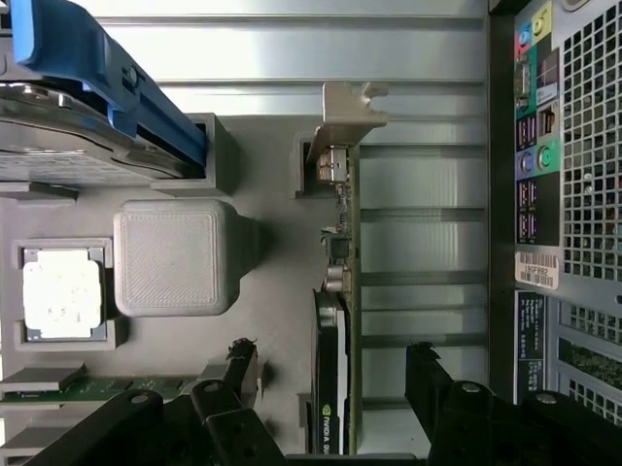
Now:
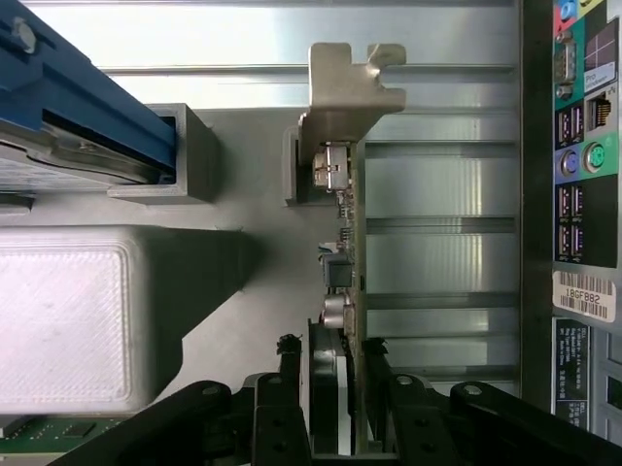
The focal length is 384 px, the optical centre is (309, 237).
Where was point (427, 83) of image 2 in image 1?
[411, 95]
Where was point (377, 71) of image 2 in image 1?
[368, 100]
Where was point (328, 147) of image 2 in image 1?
[332, 149]
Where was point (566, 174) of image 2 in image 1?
[524, 171]
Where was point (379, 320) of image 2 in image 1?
[372, 295]
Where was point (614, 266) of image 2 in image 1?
[558, 244]
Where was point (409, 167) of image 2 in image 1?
[397, 165]
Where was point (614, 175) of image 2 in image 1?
[557, 172]
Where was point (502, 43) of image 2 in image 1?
[475, 61]
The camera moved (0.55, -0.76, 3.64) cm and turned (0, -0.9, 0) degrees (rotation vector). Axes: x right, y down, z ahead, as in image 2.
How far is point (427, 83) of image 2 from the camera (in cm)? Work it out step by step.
In image 1: (411, 95)
Lens distortion: small
Without the rotation = (411, 95) rotated by (0, 0.9, 0) degrees = (417, 94)
Disparity in y = 94 - 83 = 11 px
Pixels from centre = 94 - 237 = -143 px
Depth = (focal length · move down - pixels from centre · move ahead) / disparity = (384 · (-0.76) - (-143) · 3.64) / 11 = (-291.84 - (-520.52)) / 11 = 228.68 / 11 = 20.8 cm
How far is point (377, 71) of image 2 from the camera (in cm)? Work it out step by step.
In image 1: (368, 100)
Lens distortion: small
Without the rotation = (368, 100) rotated by (0, 0.9, 0) degrees = (374, 100)
Disparity in y = 100 - 71 = 29 px
Pixels from centre = 100 - 237 = -137 px
Depth = (focal length · move down - pixels from centre · move ahead) / disparity = (384 · (-0.76) - (-137) · 3.64) / 29 = (-291.84 - (-498.68)) / 29 = 206.84 / 29 = 7.1 cm
